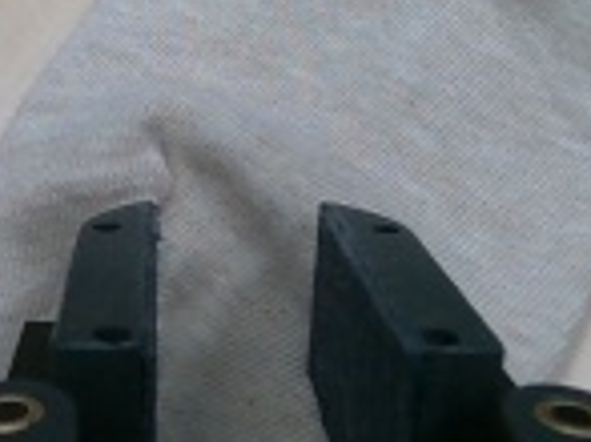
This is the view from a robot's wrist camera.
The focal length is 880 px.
What's the distance from my viewpoint to pixel (383, 351)? [inches]
Answer:
3.0
What distance separates pixel (126, 134) from the camera? [inches]
Answer:
4.2
Does the camera see pixel (38, 375) from a shorter distance than pixel (488, 146)? Reply YES or NO.
Answer:
YES
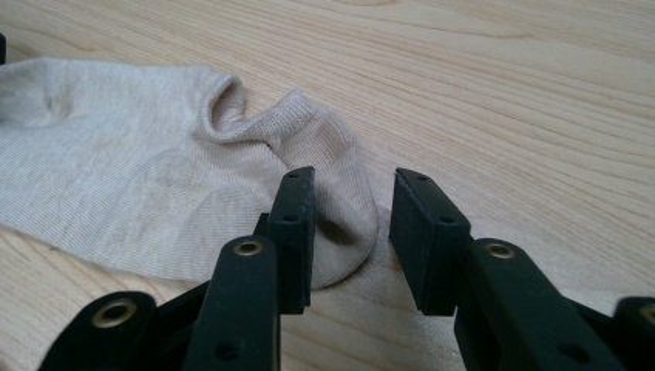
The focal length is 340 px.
What's the distance from my viewpoint to pixel (305, 155)? [inches]
Answer:
4.5
What distance separates pixel (166, 214) from the camera? [inches]
Answer:
3.9
Does the camera see pixel (536, 246) from a shorter distance than pixel (490, 79)? Reply YES or NO.
Answer:
YES
